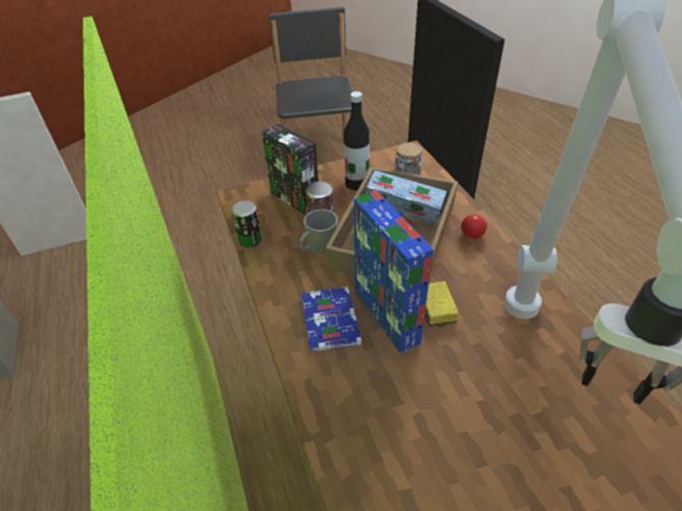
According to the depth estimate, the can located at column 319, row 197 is 1.38 m from the camera.
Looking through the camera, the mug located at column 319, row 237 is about 1.33 m away.
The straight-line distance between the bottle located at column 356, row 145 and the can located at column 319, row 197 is 0.21 m.
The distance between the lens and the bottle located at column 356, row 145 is 1.46 m.
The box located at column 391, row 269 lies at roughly 1.02 m from the camera.
